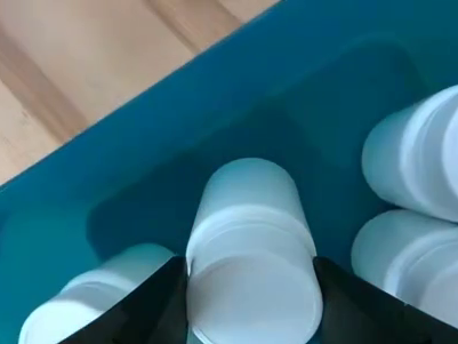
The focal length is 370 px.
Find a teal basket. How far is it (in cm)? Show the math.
Position in the image: (282, 96)
Edge pixels: (206, 52), (346, 266)
Span in pixels = √((346 - 206)² + (266 - 52)²) = 256 px
Physical span ≈ 11.0 cm
Distance = focal length × physical span / span in pixels = 370 × 11.0 / 256 = 15.9 cm
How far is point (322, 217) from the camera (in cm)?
16.0
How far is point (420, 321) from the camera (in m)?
0.067
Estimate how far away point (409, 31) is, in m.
0.146
